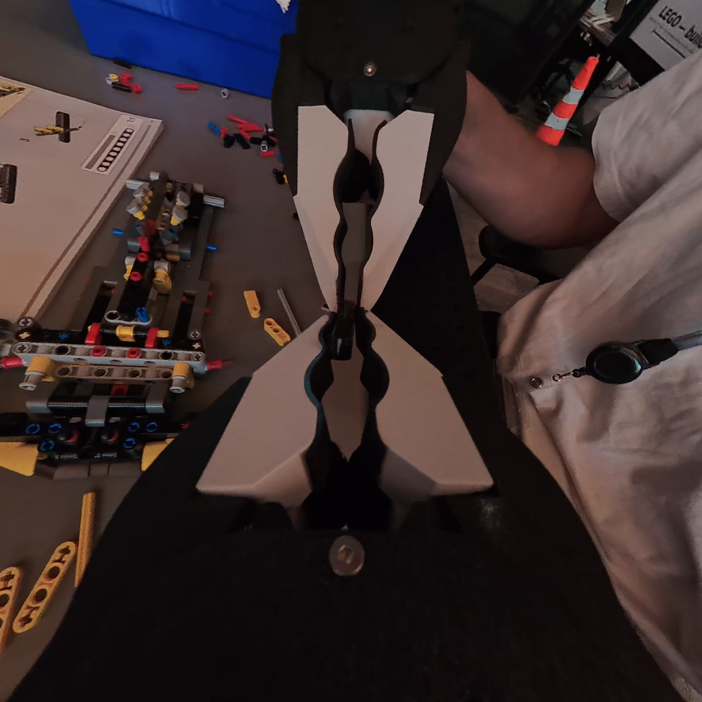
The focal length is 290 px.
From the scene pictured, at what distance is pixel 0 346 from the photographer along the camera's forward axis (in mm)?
162

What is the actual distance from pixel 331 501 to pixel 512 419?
0.19 metres

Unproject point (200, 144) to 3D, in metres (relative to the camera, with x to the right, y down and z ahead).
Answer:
(-0.158, -0.216, 0.308)

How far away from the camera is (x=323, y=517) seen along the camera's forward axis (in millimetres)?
175

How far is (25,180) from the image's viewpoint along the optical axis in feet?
0.74

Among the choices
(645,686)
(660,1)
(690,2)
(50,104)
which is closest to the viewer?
(645,686)

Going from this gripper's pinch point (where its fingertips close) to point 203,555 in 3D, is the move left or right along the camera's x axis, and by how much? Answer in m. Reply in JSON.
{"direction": "left", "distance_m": 0.025}

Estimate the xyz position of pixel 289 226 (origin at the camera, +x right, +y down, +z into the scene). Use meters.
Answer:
(-0.060, -0.122, 0.288)

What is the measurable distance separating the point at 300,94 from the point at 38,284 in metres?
0.20

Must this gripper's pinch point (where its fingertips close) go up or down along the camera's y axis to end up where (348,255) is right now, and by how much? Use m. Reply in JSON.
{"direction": "up", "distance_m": 0.078}

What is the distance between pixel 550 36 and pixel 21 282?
1294 millimetres

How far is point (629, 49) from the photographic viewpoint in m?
0.50

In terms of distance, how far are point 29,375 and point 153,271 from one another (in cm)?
8.7

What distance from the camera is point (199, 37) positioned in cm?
32.7

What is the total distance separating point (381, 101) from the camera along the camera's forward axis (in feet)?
0.48

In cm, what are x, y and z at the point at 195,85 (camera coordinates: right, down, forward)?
(-19.0, -32.5, 36.0)

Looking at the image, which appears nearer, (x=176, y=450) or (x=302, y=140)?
(x=176, y=450)

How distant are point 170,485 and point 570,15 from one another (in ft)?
4.35

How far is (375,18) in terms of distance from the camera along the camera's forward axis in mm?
131

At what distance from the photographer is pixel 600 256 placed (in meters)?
0.27

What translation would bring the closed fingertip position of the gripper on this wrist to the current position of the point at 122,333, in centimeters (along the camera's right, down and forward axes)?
(-13.0, 0.5, 1.5)

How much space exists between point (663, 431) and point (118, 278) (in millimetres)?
385

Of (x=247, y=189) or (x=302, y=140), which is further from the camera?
(x=247, y=189)

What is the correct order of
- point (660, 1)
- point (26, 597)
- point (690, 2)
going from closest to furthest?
point (26, 597)
point (690, 2)
point (660, 1)

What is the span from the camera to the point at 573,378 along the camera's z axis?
250 mm

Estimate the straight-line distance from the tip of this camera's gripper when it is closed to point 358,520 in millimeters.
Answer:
120

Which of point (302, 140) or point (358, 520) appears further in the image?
point (358, 520)
